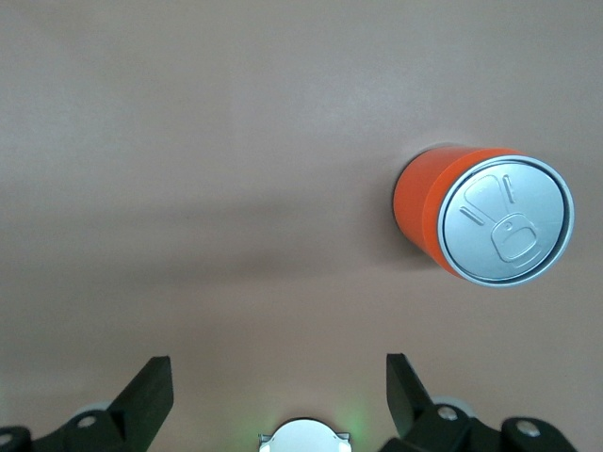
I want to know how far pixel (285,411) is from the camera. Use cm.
73.5cm
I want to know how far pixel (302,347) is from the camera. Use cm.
70.2cm
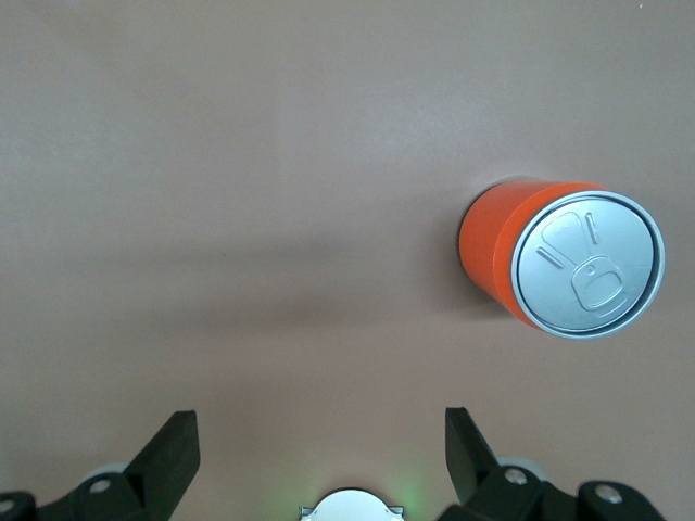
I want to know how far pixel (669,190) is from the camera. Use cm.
62.5cm
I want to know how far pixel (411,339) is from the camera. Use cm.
68.1cm
